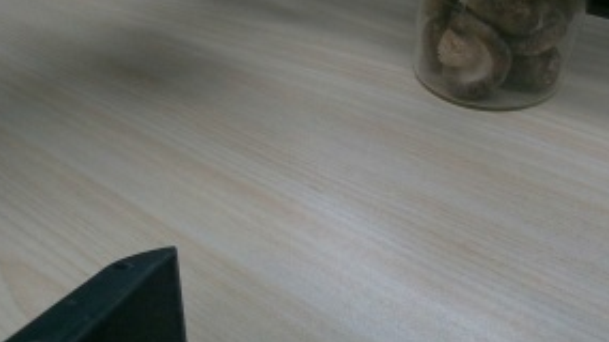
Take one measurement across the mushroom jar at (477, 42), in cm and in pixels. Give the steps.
Physical span ≈ 5.9 cm
Edges: (417, 42), (571, 42)
Span in the image = 571 - 417 = 154 px
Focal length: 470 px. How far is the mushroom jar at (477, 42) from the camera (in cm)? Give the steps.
Distance from the camera = focal length * physical span / span in the image = 470 * 5.9 / 154 = 18.0 cm
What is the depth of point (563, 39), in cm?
17.2
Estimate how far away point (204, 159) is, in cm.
17.3
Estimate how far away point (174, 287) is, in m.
0.080
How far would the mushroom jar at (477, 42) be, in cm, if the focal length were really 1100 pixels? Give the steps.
Distance from the camera = focal length * physical span / span in the image = 1100 * 5.9 / 154 = 42.1 cm
